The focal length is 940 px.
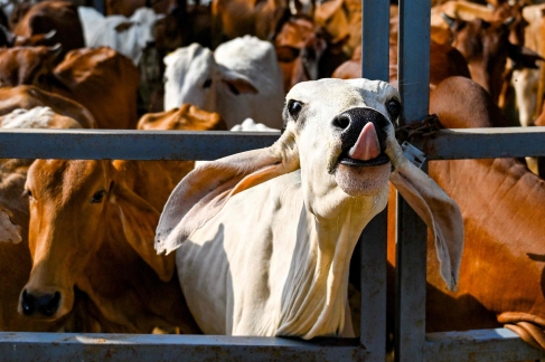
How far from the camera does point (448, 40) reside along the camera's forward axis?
25.2ft

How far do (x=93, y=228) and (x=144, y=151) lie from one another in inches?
52.4

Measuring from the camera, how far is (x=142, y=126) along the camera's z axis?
547 cm

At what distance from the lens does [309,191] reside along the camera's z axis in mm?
2504

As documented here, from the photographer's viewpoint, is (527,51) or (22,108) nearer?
(22,108)

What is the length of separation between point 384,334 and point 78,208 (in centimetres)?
157

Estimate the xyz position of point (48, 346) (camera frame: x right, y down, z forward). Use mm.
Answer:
(-635, 470, 2694)

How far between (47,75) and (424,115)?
487 centimetres

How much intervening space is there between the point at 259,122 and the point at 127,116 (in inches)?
46.8

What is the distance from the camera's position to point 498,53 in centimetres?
735

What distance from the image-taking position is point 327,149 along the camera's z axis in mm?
2327

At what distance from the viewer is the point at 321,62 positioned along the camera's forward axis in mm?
9130

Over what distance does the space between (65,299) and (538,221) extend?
5.83 ft

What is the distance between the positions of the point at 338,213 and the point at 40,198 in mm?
1705

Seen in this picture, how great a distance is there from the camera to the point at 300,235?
2.92m

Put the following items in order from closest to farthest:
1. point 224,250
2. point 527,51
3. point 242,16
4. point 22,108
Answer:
point 224,250 → point 22,108 → point 527,51 → point 242,16

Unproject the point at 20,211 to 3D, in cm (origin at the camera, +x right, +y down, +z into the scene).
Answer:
(-109, 13, 411)

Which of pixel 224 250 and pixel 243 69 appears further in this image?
pixel 243 69

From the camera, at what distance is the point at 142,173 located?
498 centimetres

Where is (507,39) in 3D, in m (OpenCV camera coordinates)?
(1.88, -1.13, 7.42)

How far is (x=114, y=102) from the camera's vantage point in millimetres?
7557

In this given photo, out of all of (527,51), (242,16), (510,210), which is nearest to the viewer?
(510,210)

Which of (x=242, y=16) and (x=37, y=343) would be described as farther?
(x=242, y=16)
